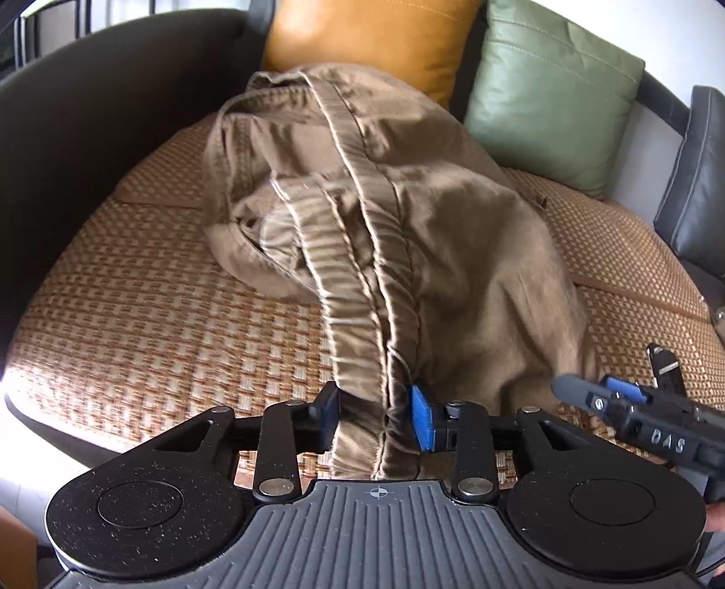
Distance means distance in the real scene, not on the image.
Please estimate how far the spot at (633, 478) lies from the spot at (628, 343).
=> ~40 centimetres
The spot at (633, 478) — depth?
=> It's roughly 5 centimetres from the lens.
Distance of the spot at (108, 214) from the lens?
=> Depth: 31 centimetres.
Which of these two is further from the camera: the spot at (628, 343), the spot at (236, 298)?
=> The spot at (628, 343) is further.
What's the distance to the spot at (148, 237) from the camera position?
=> Maybe 30 centimetres.
The spot at (627, 369) closer than 20 centimetres to the lens?
=> no
